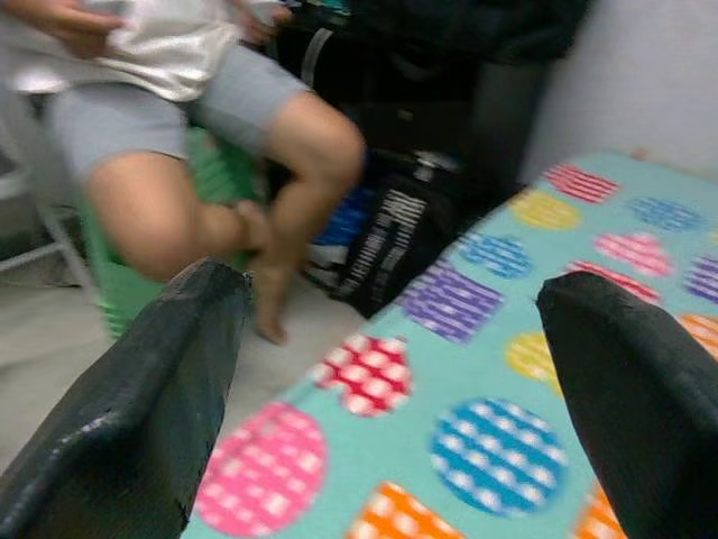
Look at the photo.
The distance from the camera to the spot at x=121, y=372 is 61 millimeters.
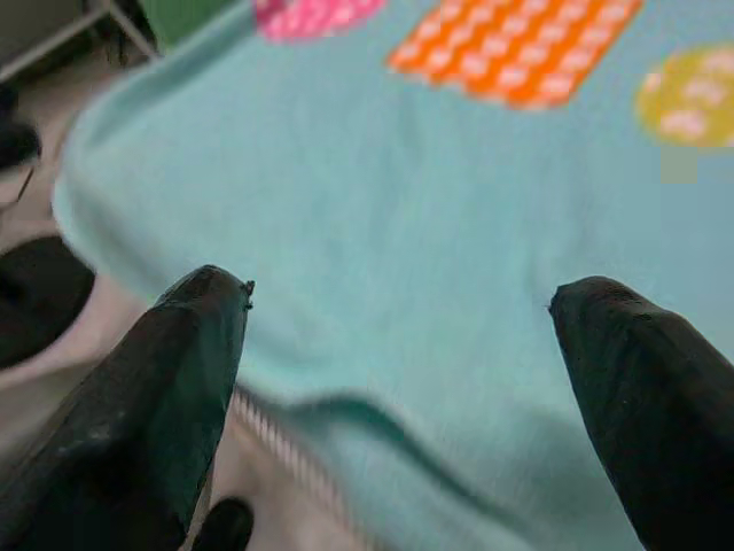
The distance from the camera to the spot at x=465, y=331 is 190 millimeters.
